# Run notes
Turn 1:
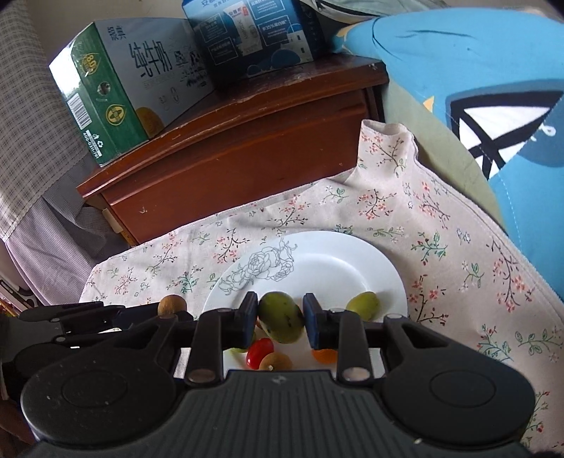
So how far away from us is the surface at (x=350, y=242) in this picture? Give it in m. 0.275
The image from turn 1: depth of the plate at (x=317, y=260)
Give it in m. 0.284
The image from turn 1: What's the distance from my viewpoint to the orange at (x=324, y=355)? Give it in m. 0.189
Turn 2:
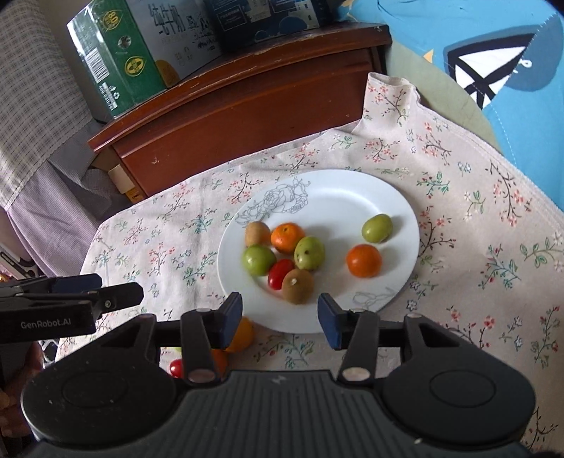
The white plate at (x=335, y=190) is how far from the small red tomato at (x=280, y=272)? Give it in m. 0.126
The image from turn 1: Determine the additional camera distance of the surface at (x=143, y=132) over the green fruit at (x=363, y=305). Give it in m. 0.085
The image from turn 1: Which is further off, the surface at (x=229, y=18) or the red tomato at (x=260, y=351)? surface at (x=229, y=18)
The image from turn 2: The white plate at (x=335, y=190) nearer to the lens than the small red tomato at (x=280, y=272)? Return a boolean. false
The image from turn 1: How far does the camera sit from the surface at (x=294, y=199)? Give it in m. 0.381
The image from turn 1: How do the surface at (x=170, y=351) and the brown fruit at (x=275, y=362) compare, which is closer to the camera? surface at (x=170, y=351)
